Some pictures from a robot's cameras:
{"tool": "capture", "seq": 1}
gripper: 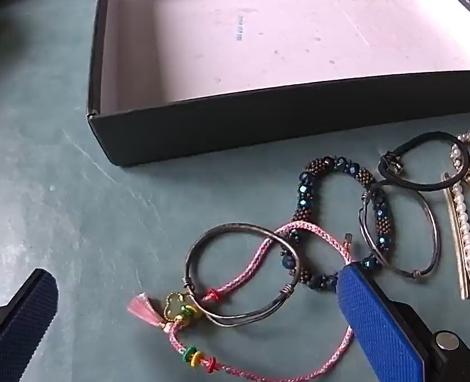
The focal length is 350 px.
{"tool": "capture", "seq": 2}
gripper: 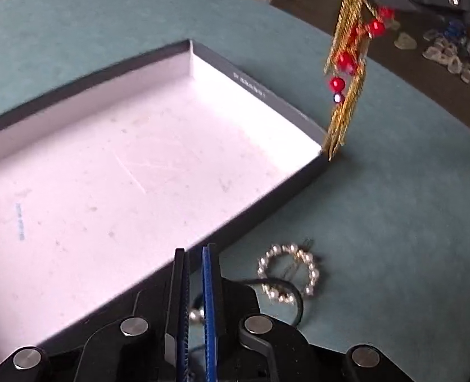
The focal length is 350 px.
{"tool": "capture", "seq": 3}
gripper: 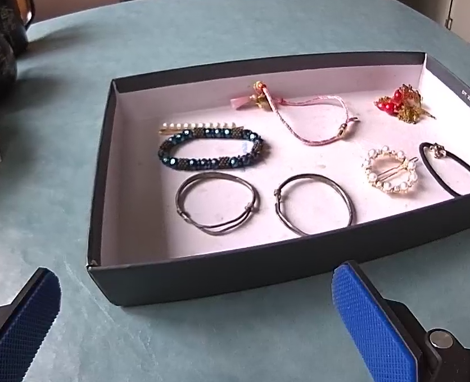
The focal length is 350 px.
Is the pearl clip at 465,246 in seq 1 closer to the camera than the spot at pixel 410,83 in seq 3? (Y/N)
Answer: Y
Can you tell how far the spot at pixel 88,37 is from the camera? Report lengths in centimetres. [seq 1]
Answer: 22.1cm
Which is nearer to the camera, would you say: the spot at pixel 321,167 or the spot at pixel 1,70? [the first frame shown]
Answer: The spot at pixel 321,167
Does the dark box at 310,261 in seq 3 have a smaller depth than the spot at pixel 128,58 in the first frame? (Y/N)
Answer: Y
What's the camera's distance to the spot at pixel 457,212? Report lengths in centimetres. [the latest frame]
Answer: 16.8cm
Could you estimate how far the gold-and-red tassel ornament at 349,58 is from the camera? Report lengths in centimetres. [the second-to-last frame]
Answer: 15.9cm
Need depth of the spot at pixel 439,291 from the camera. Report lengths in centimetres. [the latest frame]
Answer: 16.6cm
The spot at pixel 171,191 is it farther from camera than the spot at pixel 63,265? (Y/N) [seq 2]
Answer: Y
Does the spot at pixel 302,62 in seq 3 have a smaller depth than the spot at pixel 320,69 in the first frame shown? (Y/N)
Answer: N
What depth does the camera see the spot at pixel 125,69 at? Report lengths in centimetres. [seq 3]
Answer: 34.5cm
